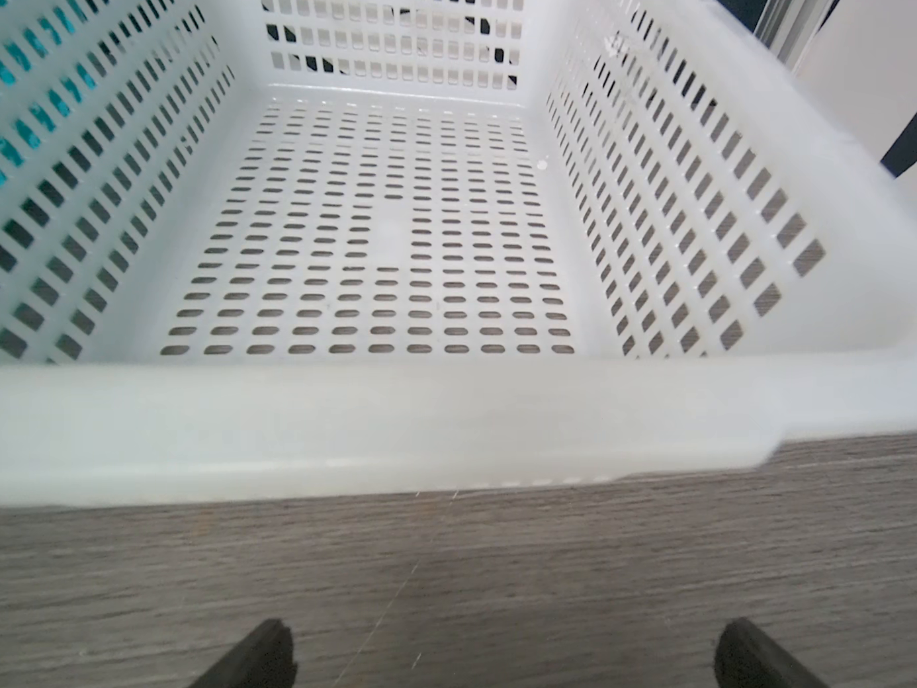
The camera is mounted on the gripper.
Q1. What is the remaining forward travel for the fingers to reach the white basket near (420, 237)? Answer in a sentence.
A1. Along the gripper's pointing direction, the white basket lies ahead of the fingertips by 172 millimetres.

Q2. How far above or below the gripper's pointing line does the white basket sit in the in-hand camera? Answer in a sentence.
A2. In the gripper frame, the vertical correction needed to align with the white basket is 50 millimetres up.

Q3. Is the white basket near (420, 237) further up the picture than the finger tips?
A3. Yes.

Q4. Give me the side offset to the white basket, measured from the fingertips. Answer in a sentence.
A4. The lateral offset of the white basket from the gripper fingertips is 50 millimetres to the left.

